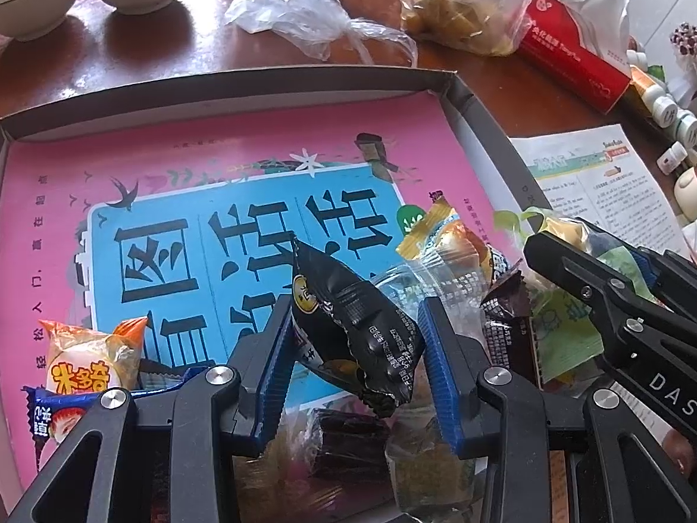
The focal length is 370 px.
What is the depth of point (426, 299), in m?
0.117
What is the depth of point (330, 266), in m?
0.108
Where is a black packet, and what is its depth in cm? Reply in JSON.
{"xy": [358, 342], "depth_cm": 9.4}
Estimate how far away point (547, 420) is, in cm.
6.5
